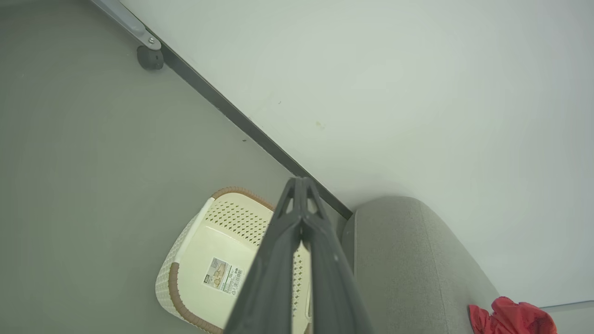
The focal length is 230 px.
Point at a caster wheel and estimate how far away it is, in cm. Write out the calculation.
Position in the image: (149, 56)
Opposite edges: (137, 57), (163, 57)
Span in the image = 163 - 137 = 26 px
Physical span ≈ 6.2 cm
Distance = focal length * physical span / span in the image = 230 * 6.2 / 26 = 54.8 cm
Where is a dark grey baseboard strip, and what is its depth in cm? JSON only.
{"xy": [174, 61], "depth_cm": 60.8}
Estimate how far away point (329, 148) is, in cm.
71.5
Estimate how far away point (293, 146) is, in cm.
73.7
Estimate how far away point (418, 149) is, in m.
0.652
